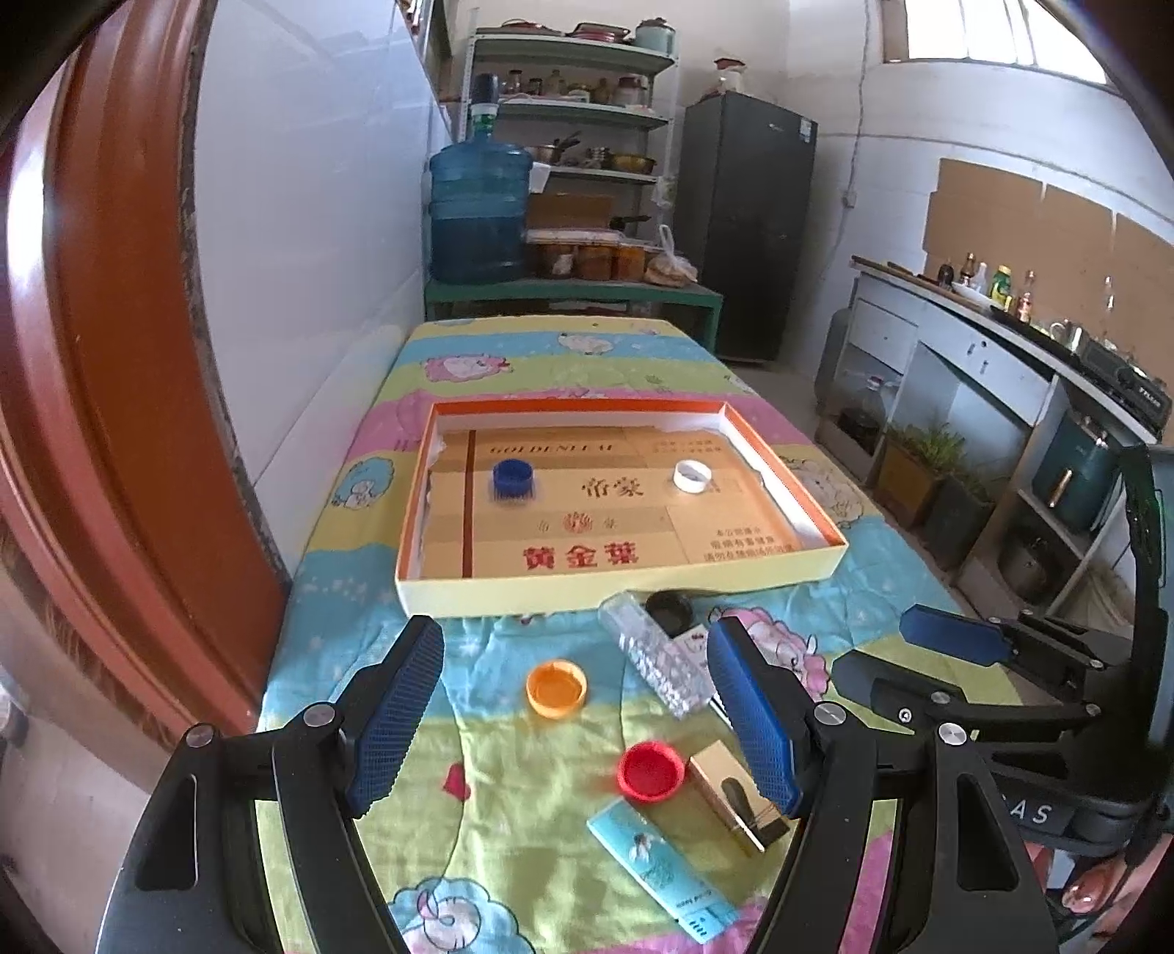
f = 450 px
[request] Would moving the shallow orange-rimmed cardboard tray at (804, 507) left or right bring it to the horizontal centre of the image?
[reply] left
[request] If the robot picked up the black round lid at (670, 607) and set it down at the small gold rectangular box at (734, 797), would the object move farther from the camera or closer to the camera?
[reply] closer
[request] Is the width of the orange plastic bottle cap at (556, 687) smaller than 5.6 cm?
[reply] Yes
